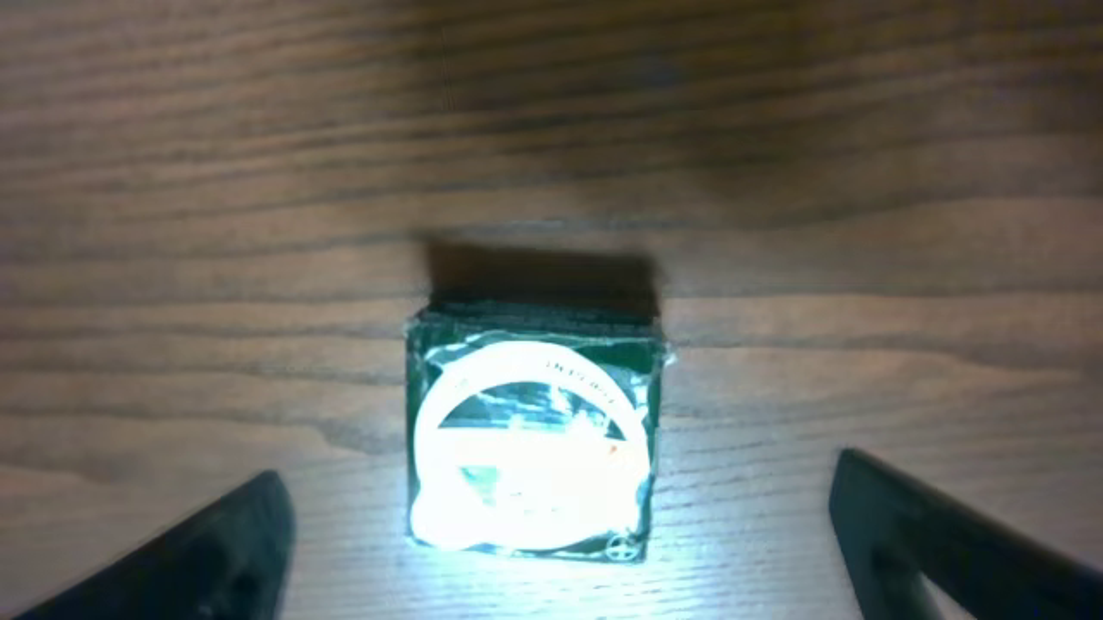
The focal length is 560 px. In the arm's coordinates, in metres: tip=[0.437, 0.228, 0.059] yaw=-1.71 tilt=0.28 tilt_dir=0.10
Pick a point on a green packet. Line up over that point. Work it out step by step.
Green packet: at (529, 376)
Where the gripper would land: (557, 428)
Error right in the picture ≈ -0.007 m
Error up in the picture ≈ 0.012 m
Picture right, in the arm's axes = (cos(yaw), sin(yaw)) = (cos(-1.71), sin(-1.71)) = (-0.139, -0.990)
Picture up, in the arm's axes = (-sin(yaw), cos(yaw)) = (0.990, -0.139)
Move = error right × picture right + error up × picture up = -0.007 × (-0.139, -0.990) + 0.012 × (0.990, -0.139) = (0.013, 0.005) m
Target = tip + move = (0.437, 0.228) + (0.013, 0.005) = (0.450, 0.233) m
Length of the move = √(0.013² + 0.005²) = 0.014 m
Lined up before the move (within 0.02 m)? 0.014 < 0.02, so yes
